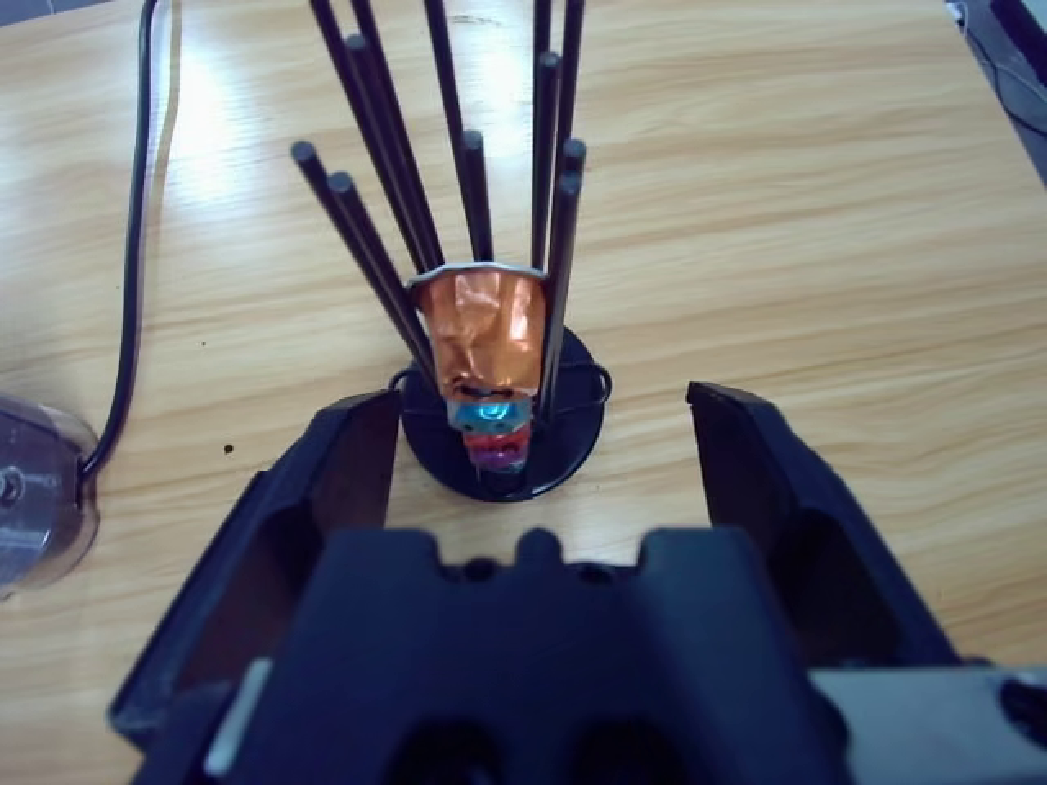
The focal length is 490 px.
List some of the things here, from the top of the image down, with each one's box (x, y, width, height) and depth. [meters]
copper coffee capsule: [407, 262, 139, 140], 0.104 m
clear plastic container: [0, 394, 98, 206], 0.219 m

